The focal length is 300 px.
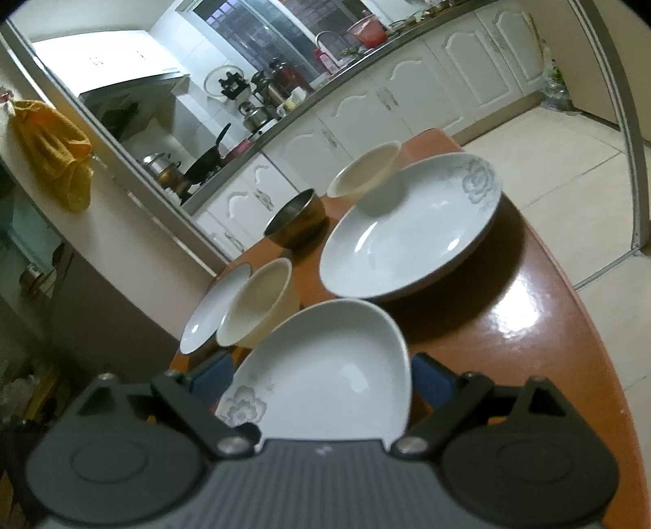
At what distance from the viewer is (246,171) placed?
138.2 centimetres

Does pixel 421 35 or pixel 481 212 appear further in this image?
pixel 421 35

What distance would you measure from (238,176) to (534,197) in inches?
48.72

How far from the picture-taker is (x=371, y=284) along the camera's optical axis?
0.781ft

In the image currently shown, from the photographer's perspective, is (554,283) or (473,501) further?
(554,283)

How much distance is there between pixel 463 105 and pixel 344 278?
157.8 cm

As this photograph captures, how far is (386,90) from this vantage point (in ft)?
4.28

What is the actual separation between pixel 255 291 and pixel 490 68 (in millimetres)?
1677

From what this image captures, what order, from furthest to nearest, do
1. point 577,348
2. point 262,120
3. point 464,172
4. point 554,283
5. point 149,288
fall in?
point 262,120
point 149,288
point 464,172
point 554,283
point 577,348

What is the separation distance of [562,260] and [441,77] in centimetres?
115.1

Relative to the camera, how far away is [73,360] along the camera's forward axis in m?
0.65

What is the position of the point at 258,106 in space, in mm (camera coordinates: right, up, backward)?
(-426, 1170, -1698)

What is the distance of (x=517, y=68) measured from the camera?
3.492 ft

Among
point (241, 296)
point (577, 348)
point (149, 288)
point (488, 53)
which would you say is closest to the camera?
point (577, 348)

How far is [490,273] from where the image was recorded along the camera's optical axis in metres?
0.17

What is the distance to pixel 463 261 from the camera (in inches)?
7.46

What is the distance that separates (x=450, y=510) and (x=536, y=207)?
1.09 m

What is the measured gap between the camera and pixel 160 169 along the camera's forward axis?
111.1 cm

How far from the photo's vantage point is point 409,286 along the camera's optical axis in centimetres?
17.9

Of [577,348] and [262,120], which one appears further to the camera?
[262,120]

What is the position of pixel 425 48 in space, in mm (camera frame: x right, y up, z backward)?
(511, 1202, -1125)

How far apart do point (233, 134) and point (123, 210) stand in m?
1.56

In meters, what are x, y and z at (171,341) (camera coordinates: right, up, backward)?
(-0.278, -0.098, -0.502)
